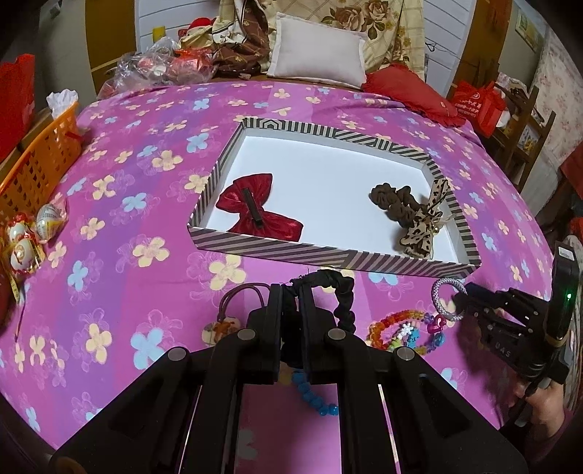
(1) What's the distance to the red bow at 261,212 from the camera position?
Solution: Around 235 mm
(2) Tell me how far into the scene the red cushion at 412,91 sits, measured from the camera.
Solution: Around 604 mm
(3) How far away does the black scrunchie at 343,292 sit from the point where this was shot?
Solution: Around 132 mm
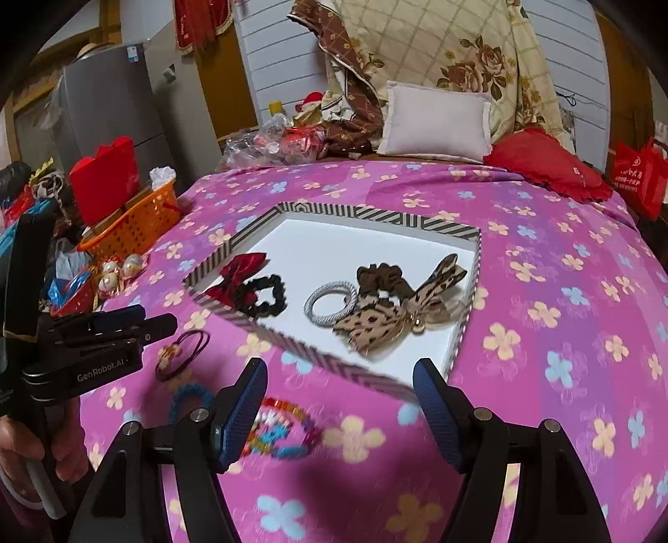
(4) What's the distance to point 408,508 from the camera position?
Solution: Around 127 mm
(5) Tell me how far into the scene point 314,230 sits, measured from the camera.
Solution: Around 400 mm
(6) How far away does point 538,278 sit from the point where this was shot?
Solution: Around 253 mm
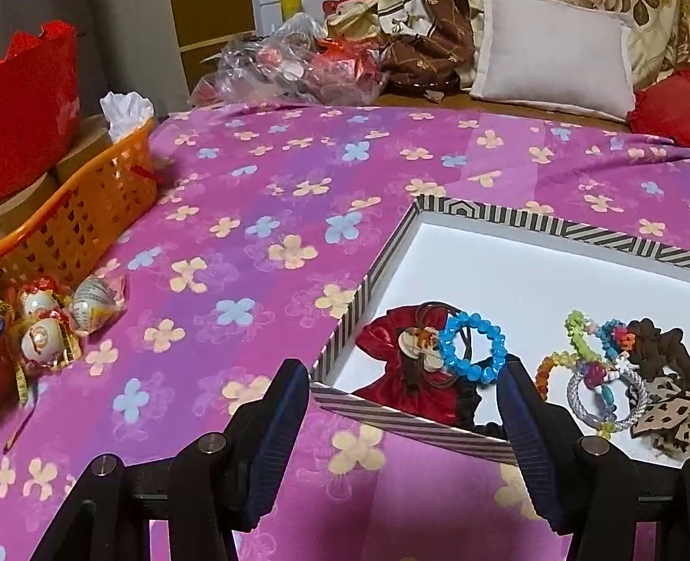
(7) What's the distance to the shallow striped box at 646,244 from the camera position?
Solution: Around 284 mm
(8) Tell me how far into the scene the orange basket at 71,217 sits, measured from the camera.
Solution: Around 380 mm
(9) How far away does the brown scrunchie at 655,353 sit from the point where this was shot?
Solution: Around 215 mm
